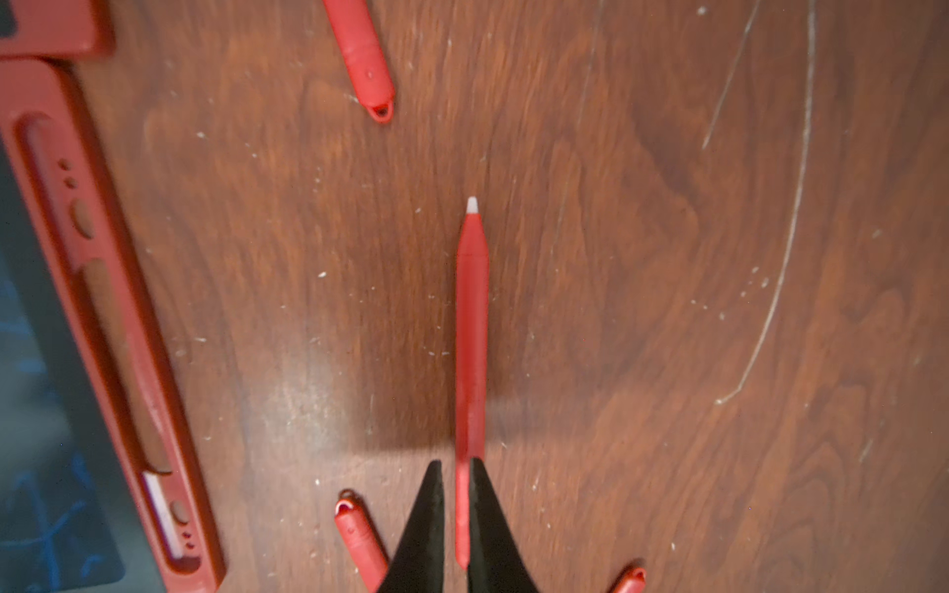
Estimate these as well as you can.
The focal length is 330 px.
Is the red stylus at (471, 318) or the writing tablet at (102, 318) nearer my end effector?
[1] the writing tablet
[2] the red stylus
=> [2]
